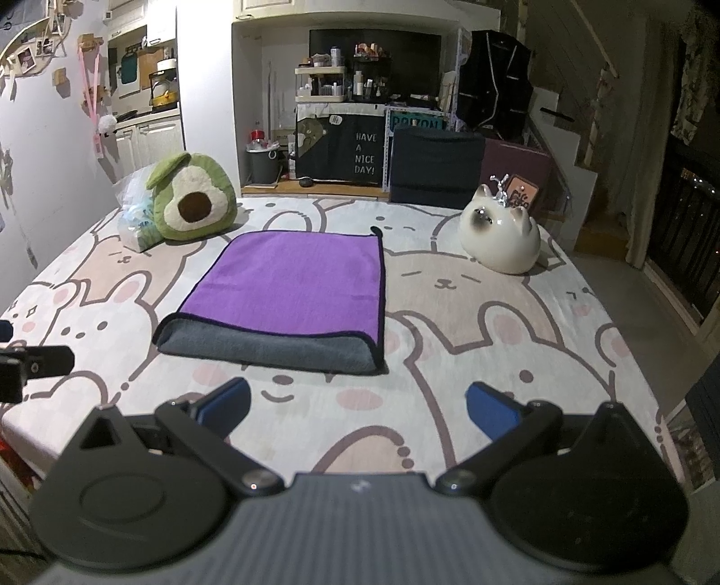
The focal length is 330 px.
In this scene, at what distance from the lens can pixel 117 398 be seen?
0.324 m

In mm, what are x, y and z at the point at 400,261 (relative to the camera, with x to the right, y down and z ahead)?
(72, -77, 579)

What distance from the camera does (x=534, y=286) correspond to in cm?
53.5

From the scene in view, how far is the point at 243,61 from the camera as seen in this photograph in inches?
70.86

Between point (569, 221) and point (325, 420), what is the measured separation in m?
2.603

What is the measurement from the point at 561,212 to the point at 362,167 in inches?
60.86

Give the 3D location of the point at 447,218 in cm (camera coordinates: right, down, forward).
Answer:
(20.3, -20.1, 73.6)

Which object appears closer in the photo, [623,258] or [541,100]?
[541,100]

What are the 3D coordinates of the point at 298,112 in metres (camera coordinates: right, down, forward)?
(-0.417, -1.330, 2.006)

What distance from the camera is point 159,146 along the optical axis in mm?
2069

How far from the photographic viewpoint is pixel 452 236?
2.179 feet

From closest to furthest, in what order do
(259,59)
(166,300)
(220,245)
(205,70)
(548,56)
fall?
(166,300) < (220,245) < (548,56) < (205,70) < (259,59)

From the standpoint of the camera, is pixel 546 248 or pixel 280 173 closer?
pixel 546 248

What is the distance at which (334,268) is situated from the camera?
0.546 m

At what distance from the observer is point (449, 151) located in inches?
48.55

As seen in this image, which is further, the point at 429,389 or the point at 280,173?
the point at 280,173

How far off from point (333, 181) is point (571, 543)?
244.9 centimetres

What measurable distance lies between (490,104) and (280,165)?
1.575 meters

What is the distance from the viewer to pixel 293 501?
0.165ft

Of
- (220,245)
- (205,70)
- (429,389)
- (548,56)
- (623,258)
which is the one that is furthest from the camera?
(623,258)

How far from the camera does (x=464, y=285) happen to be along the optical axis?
0.530m

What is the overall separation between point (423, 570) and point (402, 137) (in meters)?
1.371

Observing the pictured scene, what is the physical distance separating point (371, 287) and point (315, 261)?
0.116 meters
